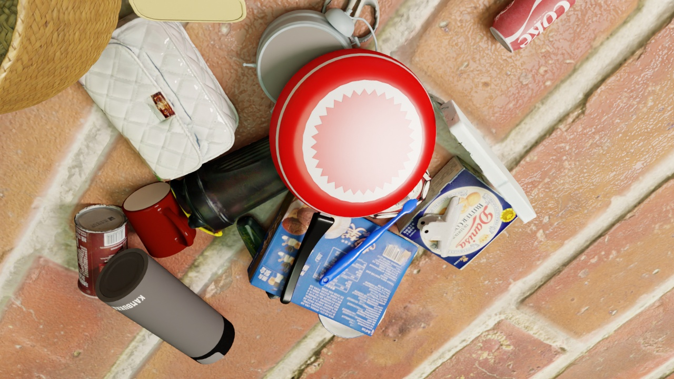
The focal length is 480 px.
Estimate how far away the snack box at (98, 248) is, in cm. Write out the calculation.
Edges: (90, 205), (95, 297)
True size across the view ≈ 13.3 cm
Size in pixels = √((95 − 90)² + (297 − 205)²) = 92 px
Depth = focal length × true size ÷ size in pixels = 480 × 13.3 ÷ 92 = 69.4 cm
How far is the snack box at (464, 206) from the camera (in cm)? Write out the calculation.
Edges: (483, 180), (423, 248)
True size across the view ≈ 14.3 cm
Size in pixels = √((483 − 423)² + (248 − 180)²) = 91 px
Depth = focal length × true size ÷ size in pixels = 480 × 14.3 ÷ 91 = 75.4 cm
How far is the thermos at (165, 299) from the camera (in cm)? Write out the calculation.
Edges: (106, 264), (231, 347)
True size across the view ≈ 22.8 cm
Size in pixels = √((231 − 106)² + (347 − 264)²) = 150 px
Depth = focal length × true size ÷ size in pixels = 480 × 22.8 ÷ 150 = 73.0 cm
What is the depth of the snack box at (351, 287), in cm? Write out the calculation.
Edges: (267, 232), (392, 297)
True size across the view ≈ 20.9 cm
Size in pixels = √((392 − 267)² + (297 − 232)²) = 141 px
Depth = focal length × true size ÷ size in pixels = 480 × 20.9 ÷ 141 = 71.1 cm
